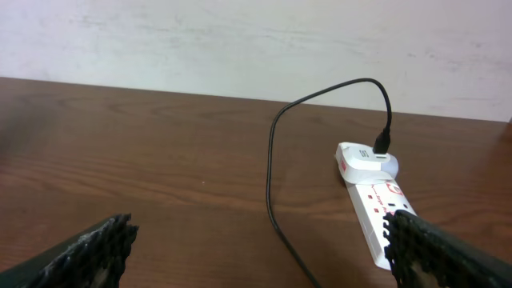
Left or right of the gripper: the white adapter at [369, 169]? Answer in a sentence. Answer: I'm going with right.
left or right to line up w/ the black plug? Tell me briefly. Answer: Right!
How far in the gripper's pointing direction does the black plug lie beyond the fingertips? Tell me briefly. Answer: Looks like 24 centimetres.
From the camera, how far is the white adapter? Answer in a sentence. Answer: The white adapter sits about 32 centimetres away.
